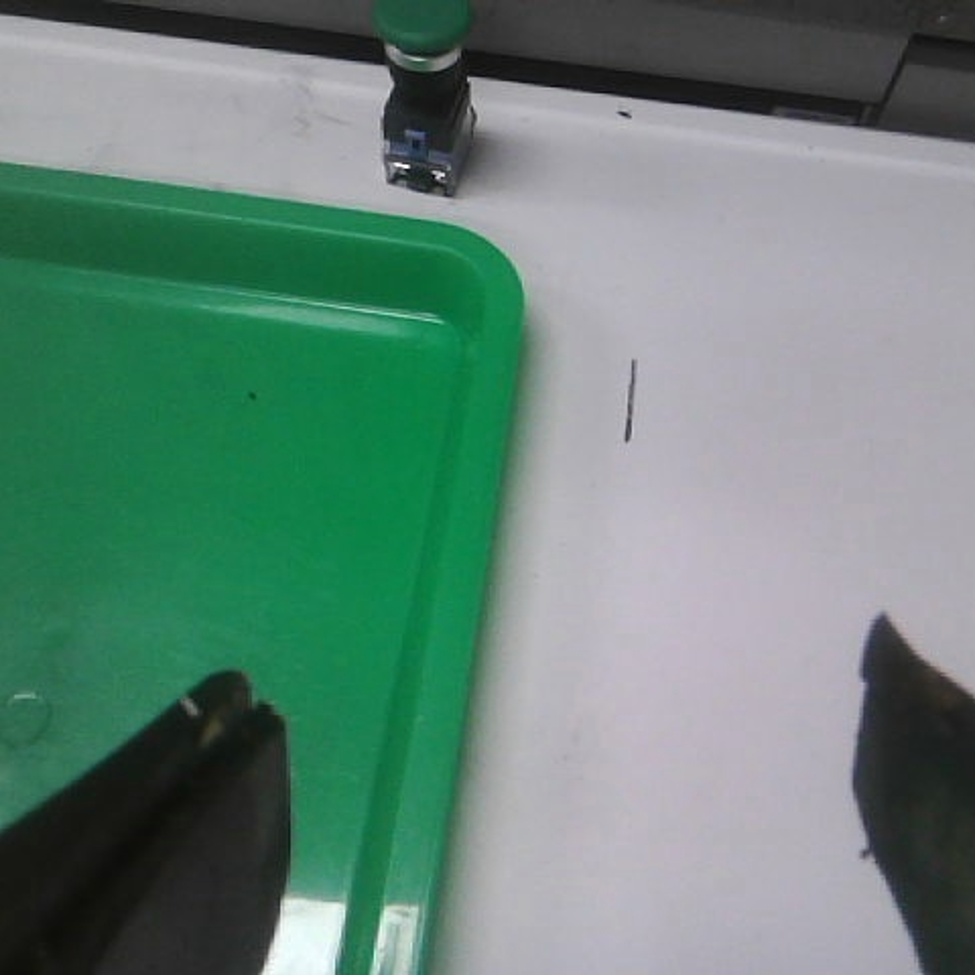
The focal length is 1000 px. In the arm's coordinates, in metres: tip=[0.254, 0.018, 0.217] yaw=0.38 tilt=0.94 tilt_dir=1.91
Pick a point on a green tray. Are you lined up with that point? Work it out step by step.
Green tray: at (206, 421)
Spot straight below the gripper: (535, 963)
Offset right in the picture ≈ -0.117 m
Offset up in the picture ≈ 0.174 m
Picture right, in the arm's axes = (cos(yaw), sin(yaw)) = (cos(0.38), sin(0.38)) = (0.929, 0.371)
Picture up, in the arm's axes = (-sin(yaw), cos(yaw)) = (-0.371, 0.929)
Move = offset right · picture right + offset up · picture up = -0.117 · (0.929, 0.371) + 0.174 · (-0.371, 0.929) = (-0.173, 0.118) m
Goal = tip + move = (0.254, 0.018) + (-0.173, 0.118) = (0.081, 0.136) m
Length of the move = √((-0.173)² + 0.118²) = 0.209 m
Lined up (within 0.02 m)? 0.209 ≥ 0.02, so no
